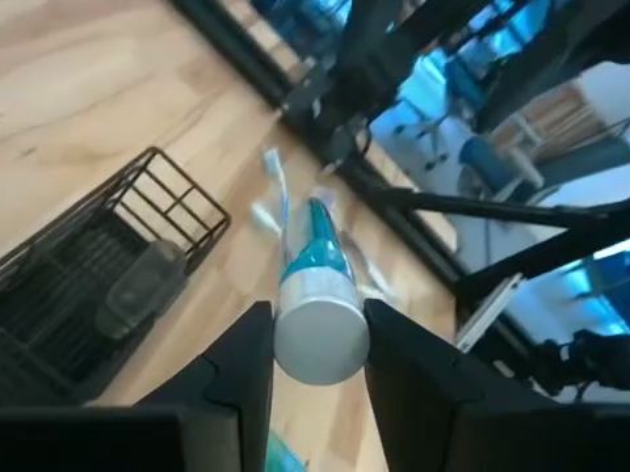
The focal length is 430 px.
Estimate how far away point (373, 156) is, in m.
0.744
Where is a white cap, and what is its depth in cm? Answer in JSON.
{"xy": [320, 321], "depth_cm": 9.4}
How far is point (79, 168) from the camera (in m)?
0.357
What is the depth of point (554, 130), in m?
4.022
